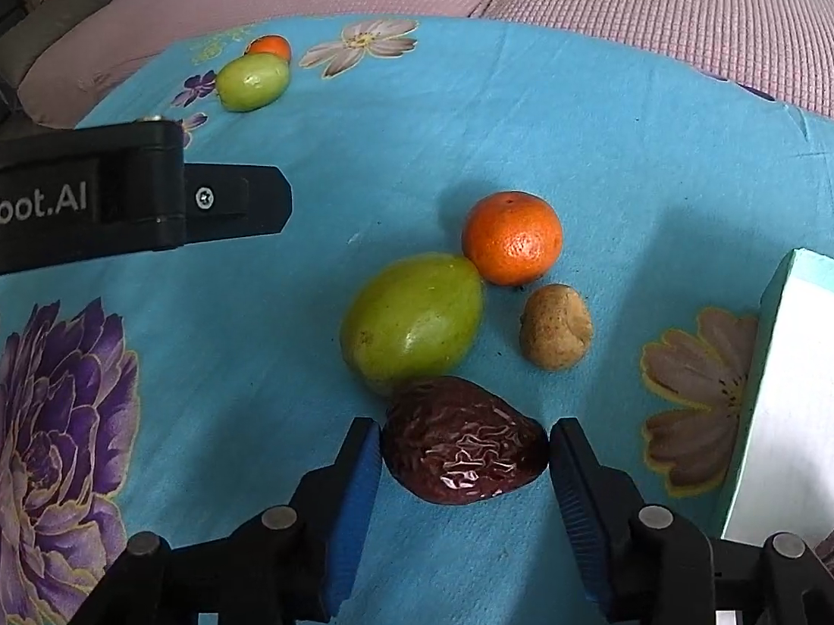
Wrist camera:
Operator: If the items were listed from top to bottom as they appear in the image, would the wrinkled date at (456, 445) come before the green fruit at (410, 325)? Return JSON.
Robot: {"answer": "no"}
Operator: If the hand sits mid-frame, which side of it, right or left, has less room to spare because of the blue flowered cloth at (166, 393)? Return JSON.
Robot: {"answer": "left"}
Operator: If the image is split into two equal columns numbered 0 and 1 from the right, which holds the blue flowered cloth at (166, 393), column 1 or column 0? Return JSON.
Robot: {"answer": "column 1"}
